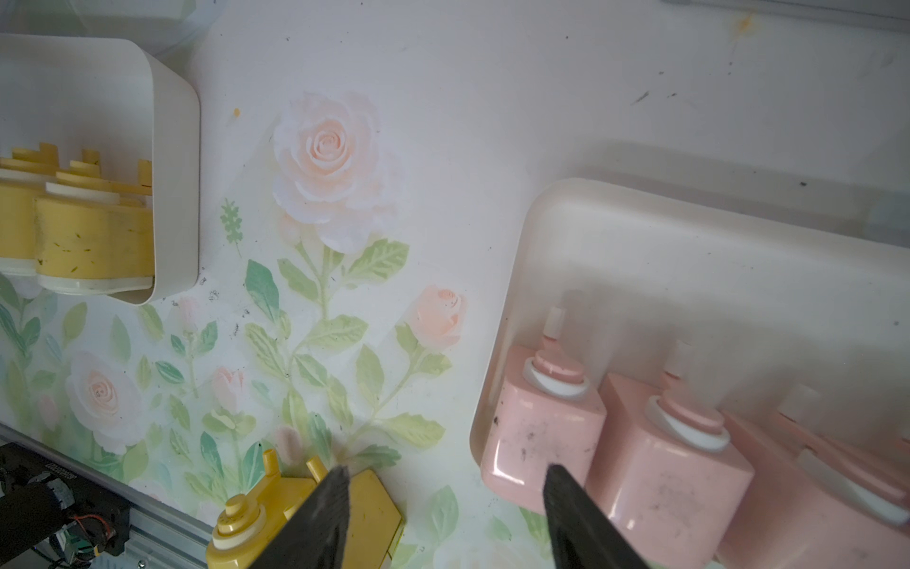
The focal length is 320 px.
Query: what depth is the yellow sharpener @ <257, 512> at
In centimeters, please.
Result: 25.0 cm
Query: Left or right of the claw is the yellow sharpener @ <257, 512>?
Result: left
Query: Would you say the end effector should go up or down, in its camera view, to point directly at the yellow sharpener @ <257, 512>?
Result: down
